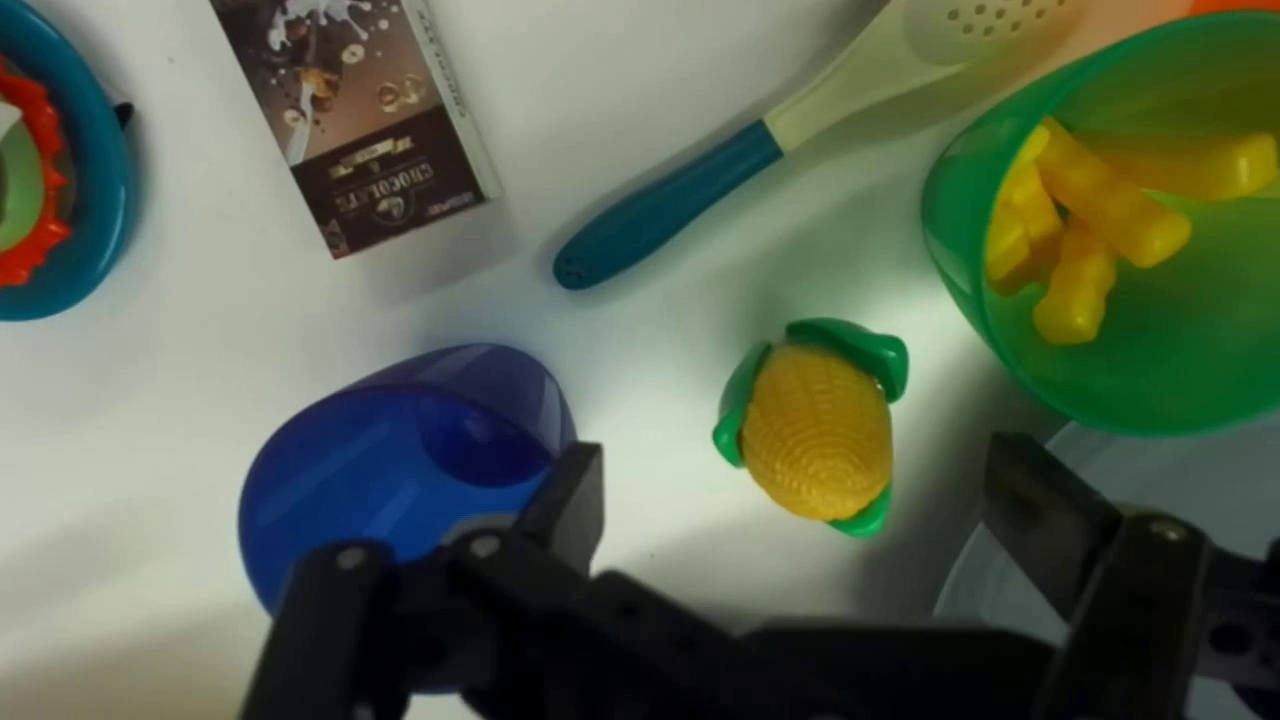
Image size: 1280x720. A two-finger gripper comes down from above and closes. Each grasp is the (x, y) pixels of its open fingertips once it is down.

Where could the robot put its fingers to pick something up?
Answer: [[690, 396], [919, 416]]

